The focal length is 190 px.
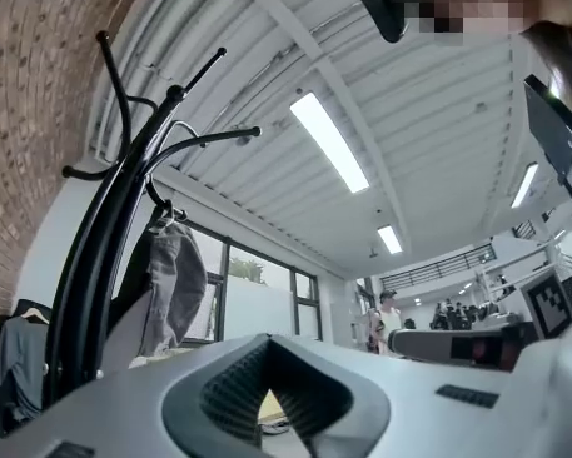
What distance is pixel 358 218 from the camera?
293.5 centimetres

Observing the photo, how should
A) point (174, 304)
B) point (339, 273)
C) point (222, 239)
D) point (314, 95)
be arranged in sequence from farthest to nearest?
point (339, 273) → point (222, 239) → point (314, 95) → point (174, 304)

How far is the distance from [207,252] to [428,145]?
2960 mm

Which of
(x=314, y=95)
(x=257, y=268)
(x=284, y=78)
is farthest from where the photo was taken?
(x=257, y=268)

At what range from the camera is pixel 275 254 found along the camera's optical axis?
3.187 m

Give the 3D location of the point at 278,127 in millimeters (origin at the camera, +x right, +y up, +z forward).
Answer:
(-60, 976, 1701)

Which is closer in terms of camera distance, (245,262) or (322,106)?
(322,106)

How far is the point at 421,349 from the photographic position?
0.129 meters

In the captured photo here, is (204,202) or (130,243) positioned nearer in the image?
(130,243)

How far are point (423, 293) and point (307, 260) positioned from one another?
8.323 feet

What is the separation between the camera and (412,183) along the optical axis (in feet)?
7.402

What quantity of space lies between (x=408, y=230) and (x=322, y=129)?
8.744 feet

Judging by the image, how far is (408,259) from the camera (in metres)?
3.456

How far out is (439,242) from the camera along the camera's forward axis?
3381 millimetres

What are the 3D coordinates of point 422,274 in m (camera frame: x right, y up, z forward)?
(2.832, -0.888, 3.411)

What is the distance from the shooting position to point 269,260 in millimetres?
3143

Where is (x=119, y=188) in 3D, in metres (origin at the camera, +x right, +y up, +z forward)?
(-0.202, 0.055, 0.181)

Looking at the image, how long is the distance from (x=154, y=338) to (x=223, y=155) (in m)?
2.033

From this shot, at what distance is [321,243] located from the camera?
11.688 feet

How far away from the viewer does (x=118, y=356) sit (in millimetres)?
124

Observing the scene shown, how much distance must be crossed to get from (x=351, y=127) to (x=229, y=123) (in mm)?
1158

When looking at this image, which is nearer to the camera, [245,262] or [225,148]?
[225,148]

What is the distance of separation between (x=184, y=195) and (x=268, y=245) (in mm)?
1503
